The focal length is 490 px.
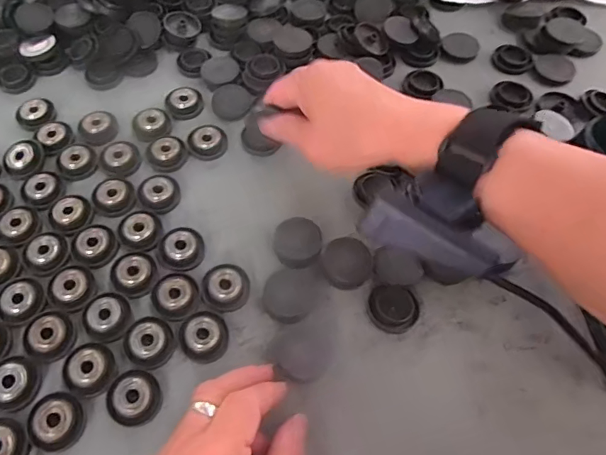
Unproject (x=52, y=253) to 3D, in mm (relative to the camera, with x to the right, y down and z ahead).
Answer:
(-175, 18, 320)

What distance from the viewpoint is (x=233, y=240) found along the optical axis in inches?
13.65

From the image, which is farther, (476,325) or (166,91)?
(166,91)

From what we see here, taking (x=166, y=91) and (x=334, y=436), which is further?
(x=166, y=91)

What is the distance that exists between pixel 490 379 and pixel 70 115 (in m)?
0.37

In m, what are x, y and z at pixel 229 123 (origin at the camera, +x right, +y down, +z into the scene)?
(-0.061, -0.086, 0.396)

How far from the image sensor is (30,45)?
16.23 inches

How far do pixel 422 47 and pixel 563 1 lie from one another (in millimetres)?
157

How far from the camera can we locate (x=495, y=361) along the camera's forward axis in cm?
32.1

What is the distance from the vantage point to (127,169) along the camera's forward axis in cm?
36.6

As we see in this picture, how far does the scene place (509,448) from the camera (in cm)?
29.5

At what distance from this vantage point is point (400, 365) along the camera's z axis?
0.31m

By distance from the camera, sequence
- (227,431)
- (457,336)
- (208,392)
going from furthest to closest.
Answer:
(457,336), (208,392), (227,431)

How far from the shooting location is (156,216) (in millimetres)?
342

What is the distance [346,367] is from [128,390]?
13.3cm

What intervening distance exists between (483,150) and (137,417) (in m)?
0.24

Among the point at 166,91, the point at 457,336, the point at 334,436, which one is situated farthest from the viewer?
the point at 166,91

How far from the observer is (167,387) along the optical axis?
289 millimetres

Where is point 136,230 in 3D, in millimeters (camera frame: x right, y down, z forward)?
(-119, 2, 335)

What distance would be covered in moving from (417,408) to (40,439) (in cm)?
22.0

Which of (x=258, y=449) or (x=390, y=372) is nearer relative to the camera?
(x=258, y=449)

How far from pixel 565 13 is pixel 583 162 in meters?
0.32

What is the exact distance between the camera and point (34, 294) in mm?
305
